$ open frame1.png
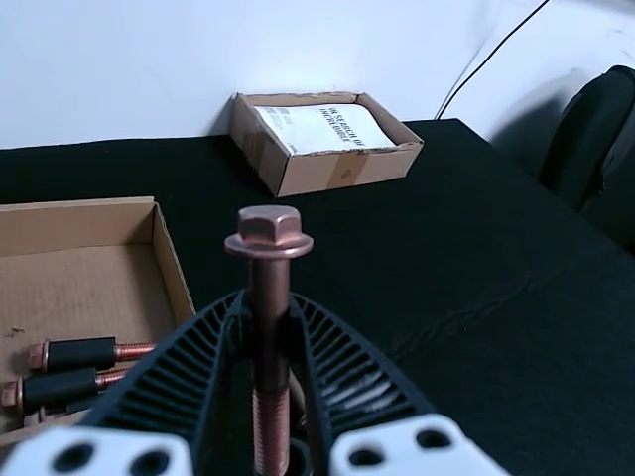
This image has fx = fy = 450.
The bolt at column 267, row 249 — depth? ~104 millimeters
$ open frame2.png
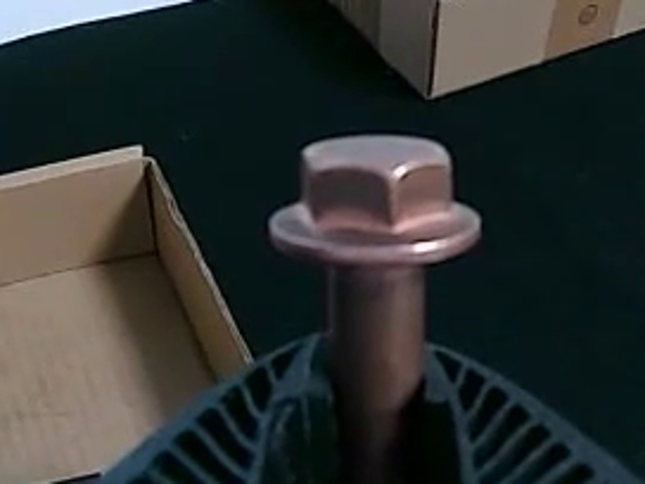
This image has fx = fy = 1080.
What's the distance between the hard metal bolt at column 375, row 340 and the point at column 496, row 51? ~342 millimeters
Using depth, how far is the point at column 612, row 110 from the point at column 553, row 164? ~49 millimeters
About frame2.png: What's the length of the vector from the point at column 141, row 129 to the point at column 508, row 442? ~335 millimeters
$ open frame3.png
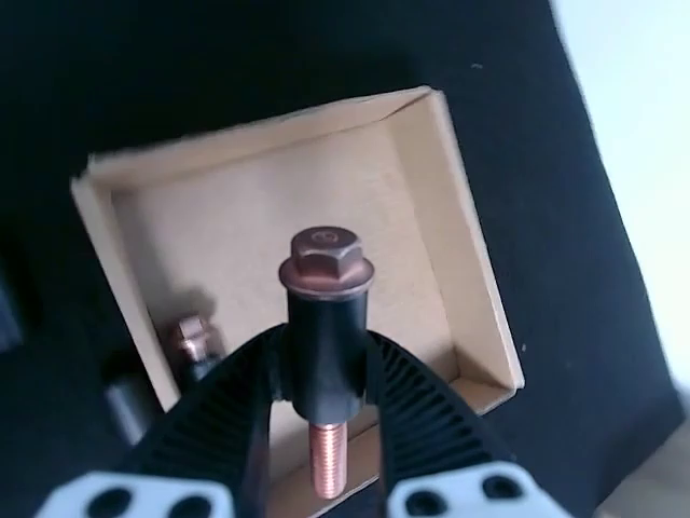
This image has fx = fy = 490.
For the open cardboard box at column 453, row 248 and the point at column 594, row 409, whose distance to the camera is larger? the point at column 594, row 409
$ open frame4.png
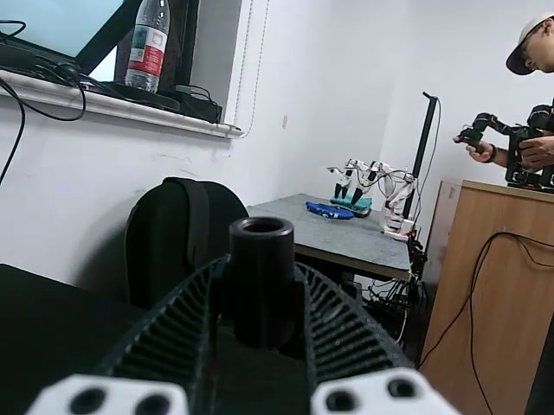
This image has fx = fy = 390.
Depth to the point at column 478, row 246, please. ~1171 millimeters
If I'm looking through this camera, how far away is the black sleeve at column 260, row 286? ~117 millimeters
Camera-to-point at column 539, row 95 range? ~1957 millimeters
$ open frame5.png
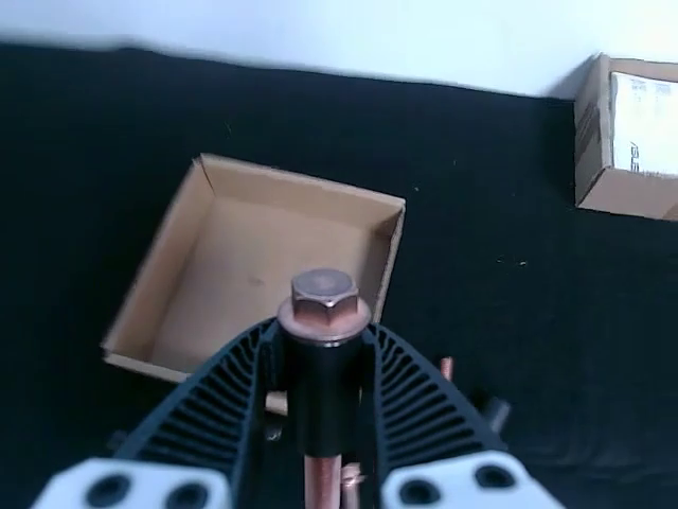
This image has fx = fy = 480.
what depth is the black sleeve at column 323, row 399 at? ~120 millimeters
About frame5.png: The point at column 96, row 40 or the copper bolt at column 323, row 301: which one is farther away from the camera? the point at column 96, row 40
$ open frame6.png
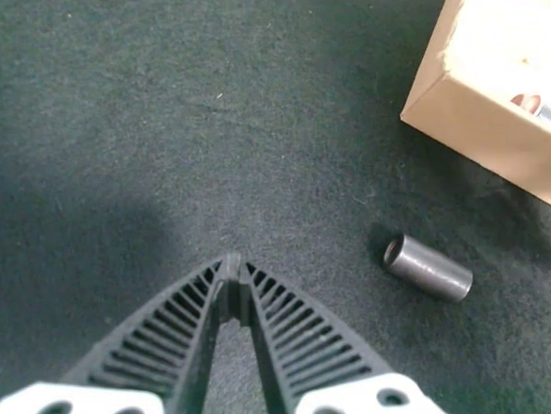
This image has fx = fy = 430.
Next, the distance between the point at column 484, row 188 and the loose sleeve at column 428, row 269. ~64 millimeters
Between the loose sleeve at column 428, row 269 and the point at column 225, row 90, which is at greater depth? the point at column 225, row 90
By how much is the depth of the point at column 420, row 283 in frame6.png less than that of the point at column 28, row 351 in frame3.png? 38 millimeters
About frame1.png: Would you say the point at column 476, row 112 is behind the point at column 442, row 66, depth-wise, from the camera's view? yes
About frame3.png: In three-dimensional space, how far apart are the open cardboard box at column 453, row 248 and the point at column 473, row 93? ~111 millimeters
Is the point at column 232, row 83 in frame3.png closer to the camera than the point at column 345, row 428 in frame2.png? no
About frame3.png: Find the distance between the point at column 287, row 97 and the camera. ~265 millimeters
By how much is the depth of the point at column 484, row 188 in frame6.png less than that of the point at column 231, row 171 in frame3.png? 43 millimeters
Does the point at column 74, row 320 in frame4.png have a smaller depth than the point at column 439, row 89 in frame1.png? yes
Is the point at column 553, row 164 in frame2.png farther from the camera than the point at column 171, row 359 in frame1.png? yes
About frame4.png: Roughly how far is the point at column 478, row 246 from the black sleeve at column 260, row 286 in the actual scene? ~1225 millimeters
